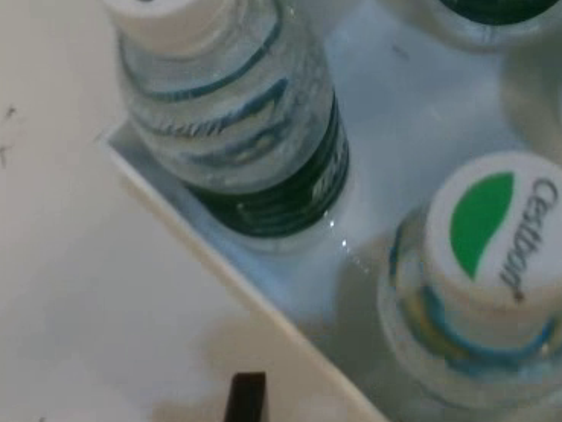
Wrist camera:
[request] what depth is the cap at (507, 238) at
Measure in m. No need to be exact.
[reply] around 0.18 m
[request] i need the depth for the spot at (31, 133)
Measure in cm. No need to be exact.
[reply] around 42 cm
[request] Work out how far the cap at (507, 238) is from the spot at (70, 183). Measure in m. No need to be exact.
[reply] around 0.27 m
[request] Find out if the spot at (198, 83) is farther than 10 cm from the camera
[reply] yes
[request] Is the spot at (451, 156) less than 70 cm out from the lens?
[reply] yes
